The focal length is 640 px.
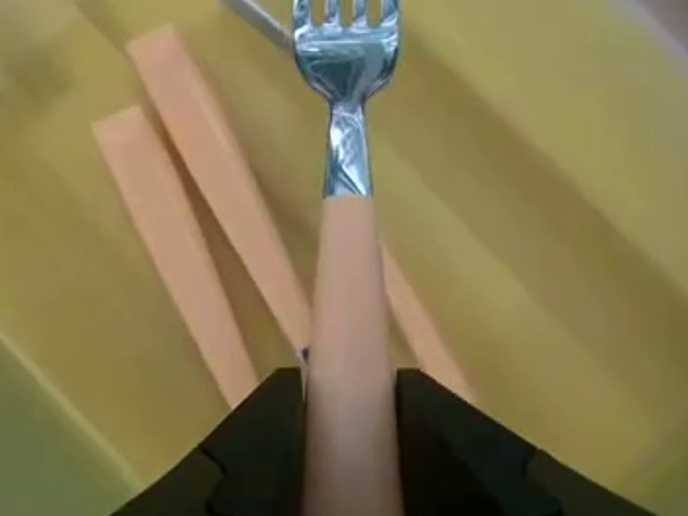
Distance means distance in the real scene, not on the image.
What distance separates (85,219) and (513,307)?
5.66 inches

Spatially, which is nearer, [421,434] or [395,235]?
[421,434]

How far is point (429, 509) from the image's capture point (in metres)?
0.086

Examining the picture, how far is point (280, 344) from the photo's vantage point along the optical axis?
203mm

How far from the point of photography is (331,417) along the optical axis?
0.299 feet

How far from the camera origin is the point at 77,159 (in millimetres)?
206

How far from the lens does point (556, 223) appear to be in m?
0.212

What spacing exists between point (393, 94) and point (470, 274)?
64 mm

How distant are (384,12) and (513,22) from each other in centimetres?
10.5

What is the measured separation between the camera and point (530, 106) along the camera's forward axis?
215 mm

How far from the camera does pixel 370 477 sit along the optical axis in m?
0.087

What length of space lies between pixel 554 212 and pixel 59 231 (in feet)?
0.535

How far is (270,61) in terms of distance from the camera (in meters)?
0.212

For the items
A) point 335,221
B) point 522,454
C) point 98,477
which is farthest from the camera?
point 98,477

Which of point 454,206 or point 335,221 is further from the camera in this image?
point 454,206

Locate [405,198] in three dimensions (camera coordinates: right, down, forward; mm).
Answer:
(19, -19, 210)

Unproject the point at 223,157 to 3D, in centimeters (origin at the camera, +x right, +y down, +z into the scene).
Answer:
(-3.9, -3.2, 20.1)

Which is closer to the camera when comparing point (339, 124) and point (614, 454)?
point (339, 124)

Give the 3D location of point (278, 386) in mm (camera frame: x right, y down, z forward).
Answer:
(-10, 19, 94)

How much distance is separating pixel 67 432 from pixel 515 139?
0.176 metres

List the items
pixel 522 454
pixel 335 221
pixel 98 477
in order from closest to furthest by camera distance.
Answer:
pixel 522 454 → pixel 335 221 → pixel 98 477

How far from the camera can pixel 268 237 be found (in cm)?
19.9

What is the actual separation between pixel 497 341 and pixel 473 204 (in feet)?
0.148
